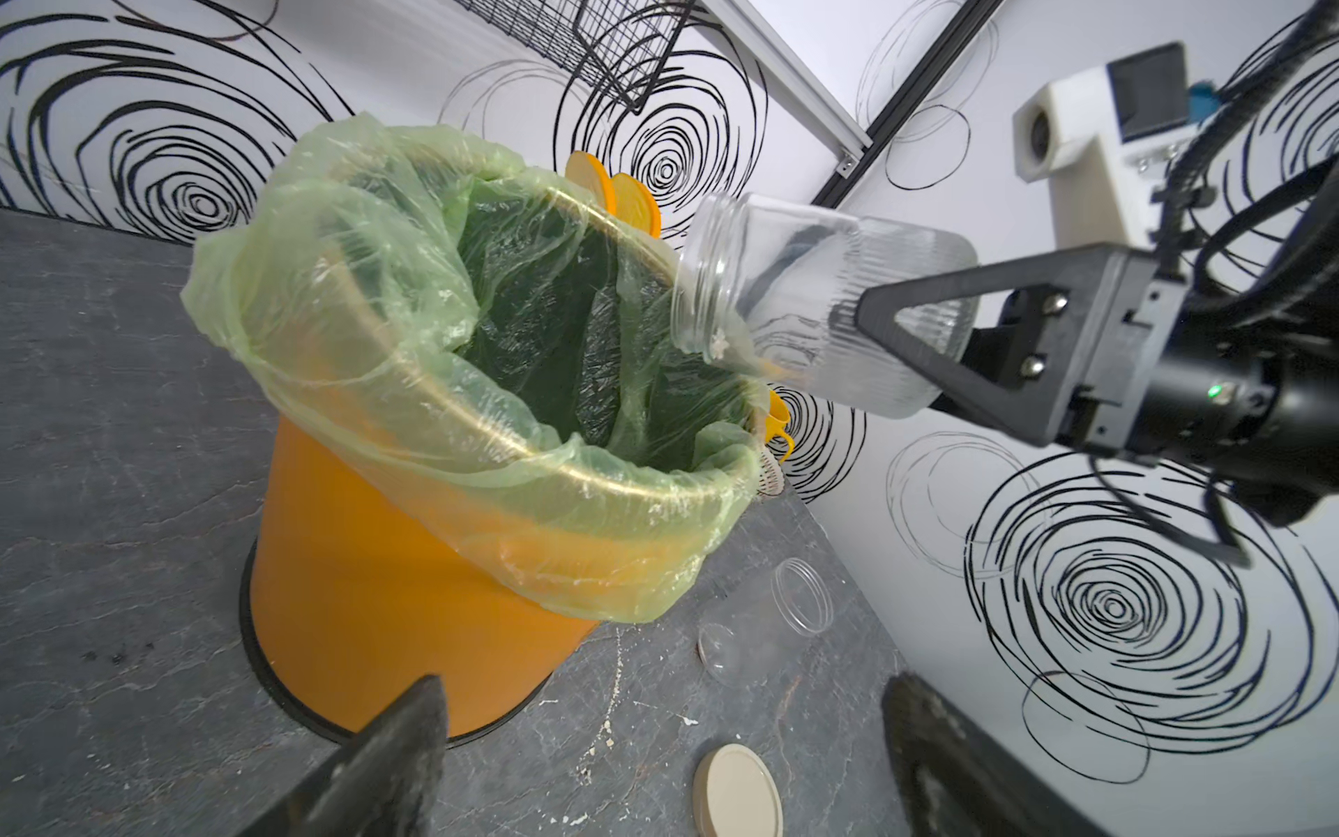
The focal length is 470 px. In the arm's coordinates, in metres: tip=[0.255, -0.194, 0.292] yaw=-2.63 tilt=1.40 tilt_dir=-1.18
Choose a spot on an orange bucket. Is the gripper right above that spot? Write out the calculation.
Orange bucket: pixel (376, 566)
Where the gripper would land: below the picture
Offset right in the picture ≈ -0.062 m
Offset up in the picture ≈ 0.079 m
Picture right, in the arm's axes = (cos(yaw), sin(yaw)) = (cos(-2.63), sin(-2.63)) = (-0.872, -0.490)
Picture up, in the arm's axes = (-sin(yaw), cos(yaw)) = (0.490, -0.872)
Move = offset right × picture right + offset up × picture up = -0.062 × (-0.872, -0.490) + 0.079 × (0.490, -0.872) = (0.093, -0.039) m
Target = tip + move = (0.255, -0.194) + (0.093, -0.039) = (0.348, -0.233) m
Distance to move = √(0.093² + (-0.039)²) = 0.101 m
Lined up (within 0.02 m)? 0.101 ≥ 0.02, so no
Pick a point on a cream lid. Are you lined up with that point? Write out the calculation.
Cream lid: pixel (738, 795)
Where the gripper would land: below the picture
Offset right in the picture ≈ 0.254 m
Offset up in the picture ≈ 0.077 m
Picture right, in the arm's axes = (cos(yaw), sin(yaw)) = (cos(-2.63), sin(-2.63)) = (-0.872, -0.490)
Picture up, in the arm's axes = (-sin(yaw), cos(yaw)) = (0.490, -0.872)
Move = offset right × picture right + offset up × picture up = 0.254 × (-0.872, -0.490) + 0.077 × (0.490, -0.872) = (-0.184, -0.192) m
Target = tip + move = (0.255, -0.194) + (-0.184, -0.192) = (0.071, -0.386) m
Distance to move = √((-0.184)² + (-0.192)²) = 0.266 m
Lined up (within 0.02 m)? 0.266 ≥ 0.02, so no
